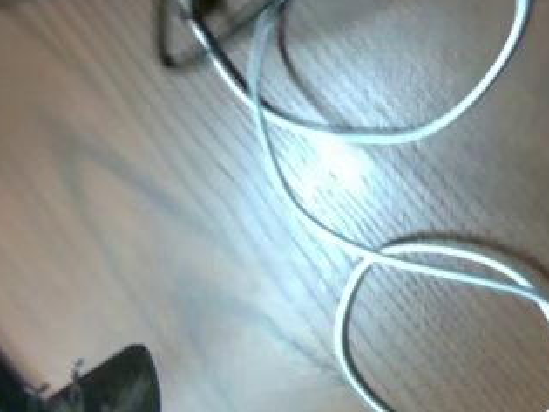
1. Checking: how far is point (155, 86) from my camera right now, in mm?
257 mm
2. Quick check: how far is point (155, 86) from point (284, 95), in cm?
6.5 cm
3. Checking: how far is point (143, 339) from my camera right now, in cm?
31.5 cm
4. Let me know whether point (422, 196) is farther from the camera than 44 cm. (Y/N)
N
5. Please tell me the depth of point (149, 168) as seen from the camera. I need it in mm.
275 mm
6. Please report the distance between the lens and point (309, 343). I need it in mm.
257 mm
